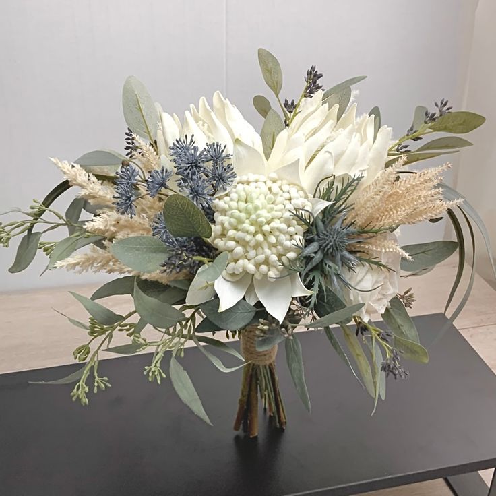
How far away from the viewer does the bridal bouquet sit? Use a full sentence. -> Seen from the camera, the bridal bouquet lies at a depth of 70.2 centimeters.
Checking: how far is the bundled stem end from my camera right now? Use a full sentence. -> The range from the camera to the bundled stem end is 88.9 centimeters.
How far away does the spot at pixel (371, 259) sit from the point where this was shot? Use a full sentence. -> The distance between the camera and the spot at pixel (371, 259) comes out to 73.8 centimeters.
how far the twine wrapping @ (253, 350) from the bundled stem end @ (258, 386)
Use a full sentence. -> The straight-line distance between the twine wrapping @ (253, 350) and the bundled stem end @ (258, 386) is 4.5 centimeters.
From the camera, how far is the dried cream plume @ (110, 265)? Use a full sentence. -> From the lens, the dried cream plume @ (110, 265) is about 74.2 centimeters away.
